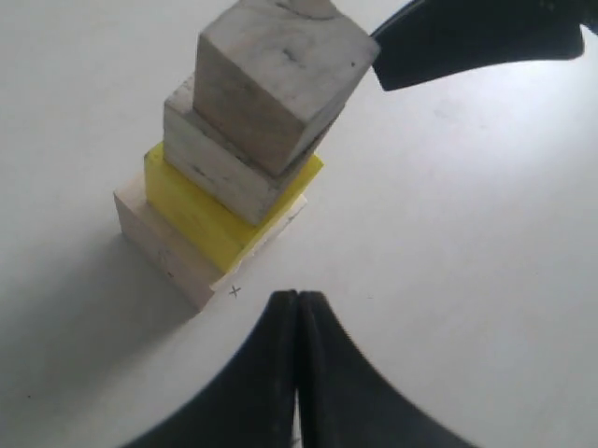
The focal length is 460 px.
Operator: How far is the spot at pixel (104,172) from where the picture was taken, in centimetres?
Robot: 33.4 centimetres
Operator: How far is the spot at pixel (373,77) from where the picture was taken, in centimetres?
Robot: 43.7 centimetres
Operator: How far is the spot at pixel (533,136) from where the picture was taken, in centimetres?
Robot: 47.1 centimetres
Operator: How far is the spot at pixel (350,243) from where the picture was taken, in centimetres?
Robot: 37.1 centimetres
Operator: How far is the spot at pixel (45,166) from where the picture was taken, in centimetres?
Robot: 32.4 centimetres
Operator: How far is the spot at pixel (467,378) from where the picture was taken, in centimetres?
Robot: 35.9 centimetres
